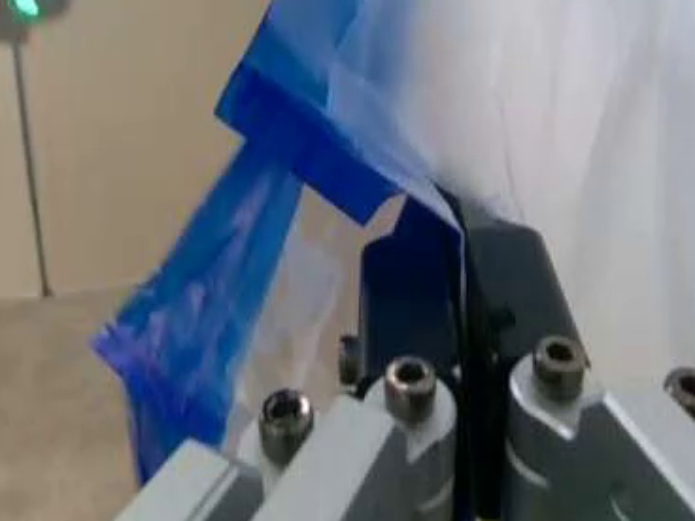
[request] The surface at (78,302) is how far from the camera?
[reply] That's 83.9 inches.
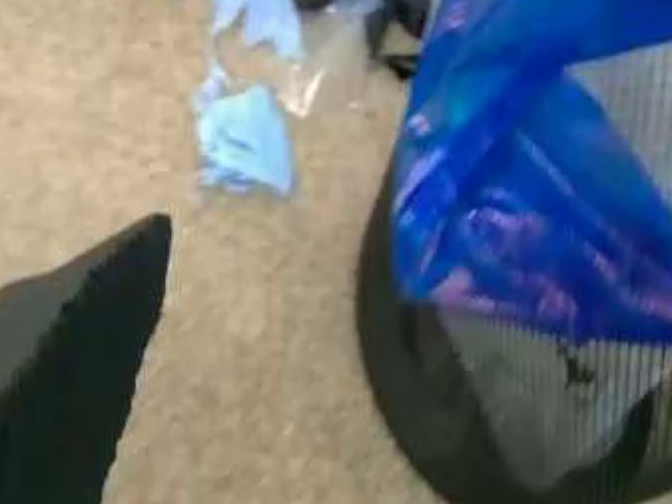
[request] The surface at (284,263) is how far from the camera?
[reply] That's 14.2 inches.
